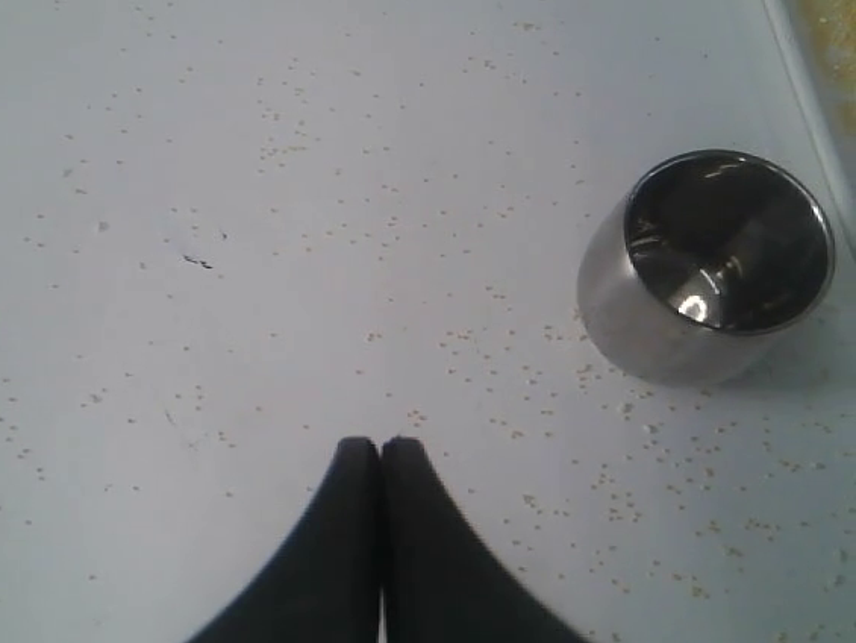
narrower than 20 cm, the small steel cup?
=> Yes.
distance from camera to the small steel cup? Reply in plain English.
=> Close to 30.5 cm.
